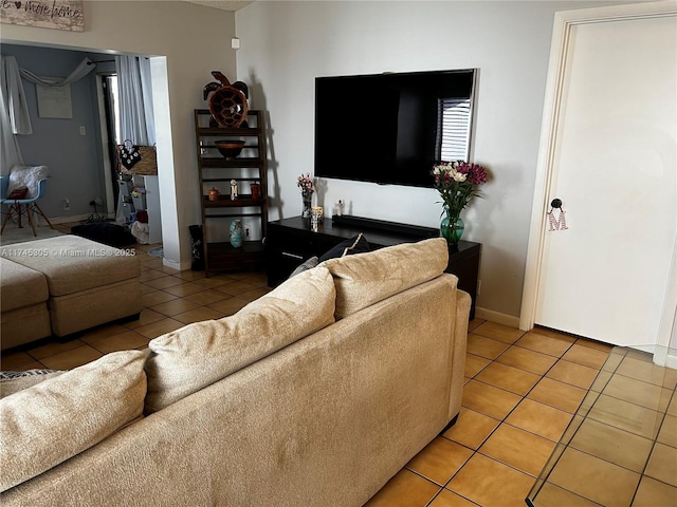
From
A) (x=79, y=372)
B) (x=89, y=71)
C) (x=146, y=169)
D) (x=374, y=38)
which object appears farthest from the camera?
(x=89, y=71)

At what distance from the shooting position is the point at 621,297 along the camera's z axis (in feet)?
10.2

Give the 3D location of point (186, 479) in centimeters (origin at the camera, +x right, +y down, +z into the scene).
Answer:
(-34, 51, 114)

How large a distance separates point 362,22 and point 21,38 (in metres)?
2.38

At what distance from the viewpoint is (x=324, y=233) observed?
378 cm

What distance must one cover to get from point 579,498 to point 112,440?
4.26 ft

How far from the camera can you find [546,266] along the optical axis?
335 centimetres

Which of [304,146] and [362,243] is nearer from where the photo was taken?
[362,243]

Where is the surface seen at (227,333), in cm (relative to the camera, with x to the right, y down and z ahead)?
(-28, 21, 130)

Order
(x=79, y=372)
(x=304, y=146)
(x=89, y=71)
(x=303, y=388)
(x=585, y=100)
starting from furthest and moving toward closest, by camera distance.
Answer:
(x=89, y=71)
(x=304, y=146)
(x=585, y=100)
(x=303, y=388)
(x=79, y=372)

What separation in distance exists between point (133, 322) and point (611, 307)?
3.17 m

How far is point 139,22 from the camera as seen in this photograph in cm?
400

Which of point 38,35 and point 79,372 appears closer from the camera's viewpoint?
point 79,372

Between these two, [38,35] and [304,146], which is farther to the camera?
[304,146]

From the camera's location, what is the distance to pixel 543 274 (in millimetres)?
3369

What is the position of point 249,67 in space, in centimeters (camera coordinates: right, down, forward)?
(-83, -174, 472)

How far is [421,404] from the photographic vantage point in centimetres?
202

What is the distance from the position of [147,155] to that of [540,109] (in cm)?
401

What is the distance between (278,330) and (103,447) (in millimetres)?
523

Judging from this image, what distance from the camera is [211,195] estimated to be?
14.9 ft

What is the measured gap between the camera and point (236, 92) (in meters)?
4.43

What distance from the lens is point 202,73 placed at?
454cm

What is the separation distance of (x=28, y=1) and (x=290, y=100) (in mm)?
2003
